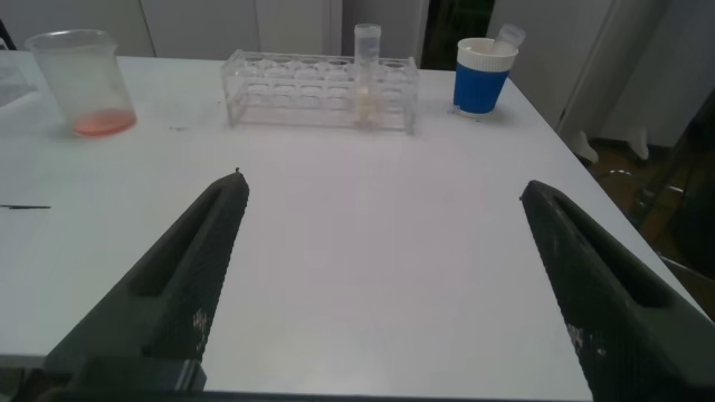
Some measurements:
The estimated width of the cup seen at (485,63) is 0.062 m.
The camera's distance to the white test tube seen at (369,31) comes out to 0.420 m.
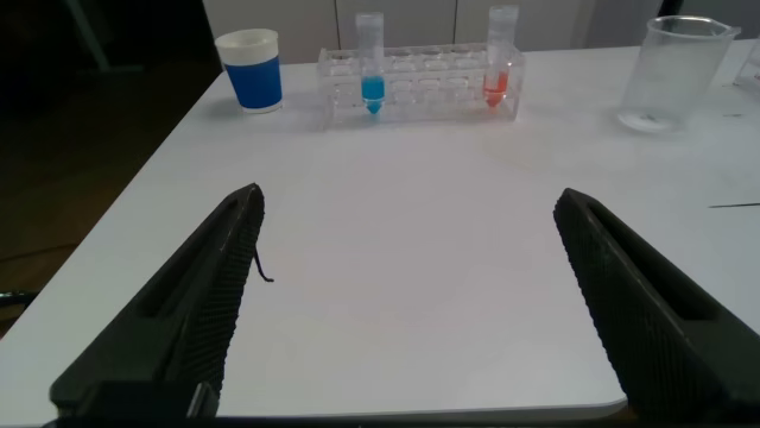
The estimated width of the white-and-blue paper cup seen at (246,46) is 0.062 m.
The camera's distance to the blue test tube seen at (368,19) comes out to 0.417 m.
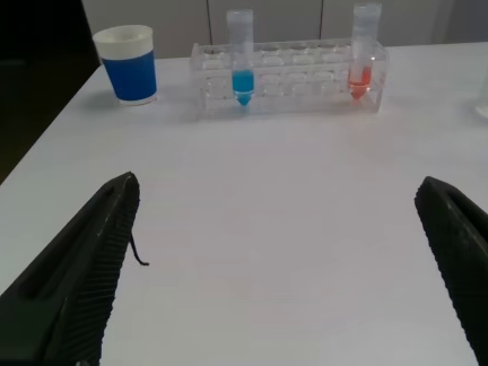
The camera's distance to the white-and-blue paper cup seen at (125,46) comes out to 0.462 m.
